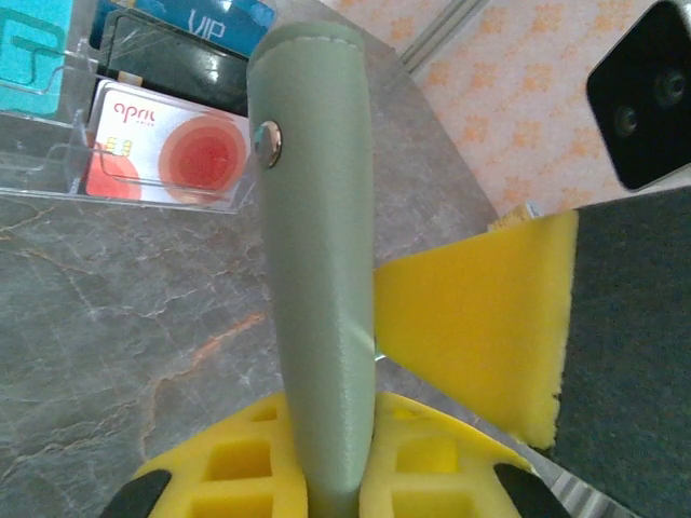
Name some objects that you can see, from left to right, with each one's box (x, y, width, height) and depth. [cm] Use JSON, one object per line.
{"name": "blue VIP card", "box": [0, 0, 72, 115], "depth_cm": 17.6}
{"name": "clear plastic tray", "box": [0, 0, 255, 213], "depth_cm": 20.7}
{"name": "white red card", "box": [85, 81, 164, 127], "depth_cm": 21.9}

